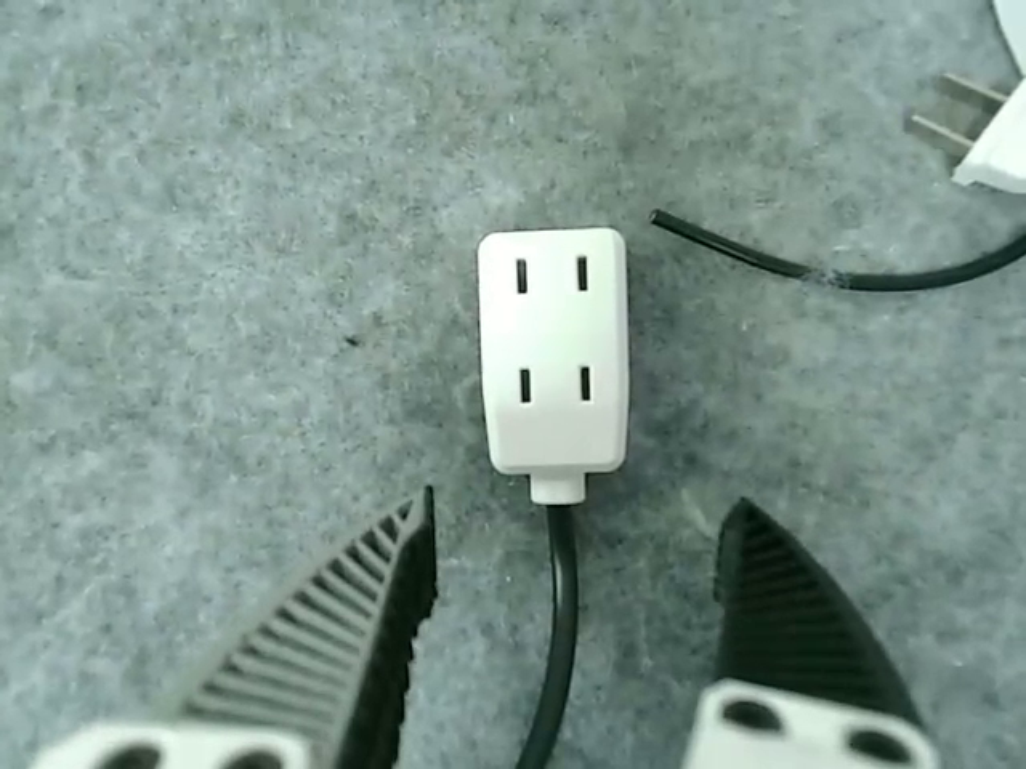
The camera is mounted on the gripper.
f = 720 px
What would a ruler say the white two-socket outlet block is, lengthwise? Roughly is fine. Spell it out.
Six centimetres.
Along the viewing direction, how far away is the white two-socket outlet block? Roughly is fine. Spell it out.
Fourteen centimetres.
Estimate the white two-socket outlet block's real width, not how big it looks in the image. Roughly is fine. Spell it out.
Three centimetres.
